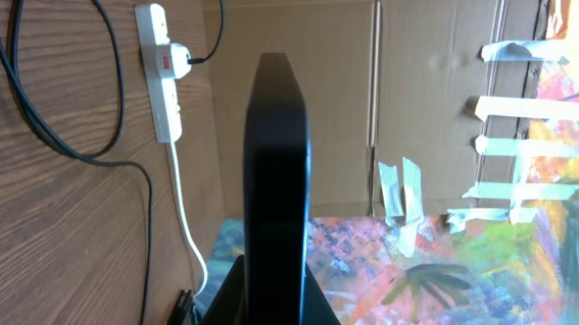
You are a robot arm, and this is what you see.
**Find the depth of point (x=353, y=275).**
Approximately 108.3 cm.

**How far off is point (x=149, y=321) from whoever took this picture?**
Approximately 47.3 cm.

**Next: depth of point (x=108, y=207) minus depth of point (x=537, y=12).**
Approximately -45.1 cm.

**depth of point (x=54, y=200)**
Approximately 29.0 cm.

